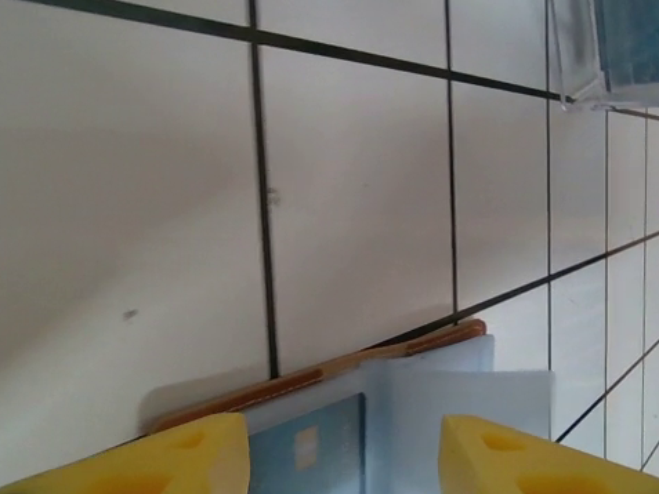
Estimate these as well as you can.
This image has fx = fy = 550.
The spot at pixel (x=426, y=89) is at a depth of 0.208 m.
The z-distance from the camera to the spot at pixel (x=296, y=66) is 0.160 m.
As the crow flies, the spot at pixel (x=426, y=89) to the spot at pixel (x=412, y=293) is 0.078 m.
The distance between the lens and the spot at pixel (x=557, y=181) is 0.305 m.
